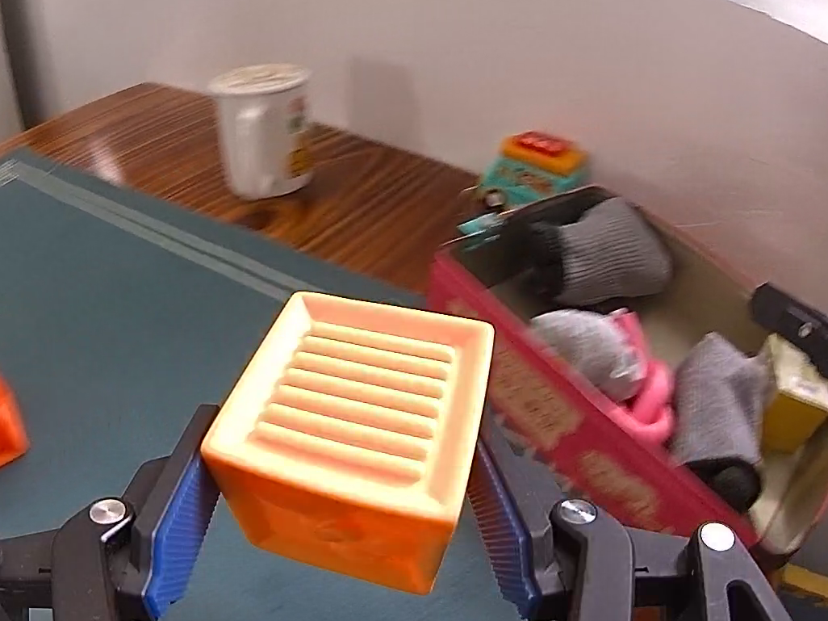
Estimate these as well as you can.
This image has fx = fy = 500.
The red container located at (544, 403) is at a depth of 20.8 cm.
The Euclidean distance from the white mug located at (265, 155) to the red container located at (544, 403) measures 29.0 cm.
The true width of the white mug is 7.6 cm.
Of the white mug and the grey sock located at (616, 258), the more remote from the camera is the white mug.
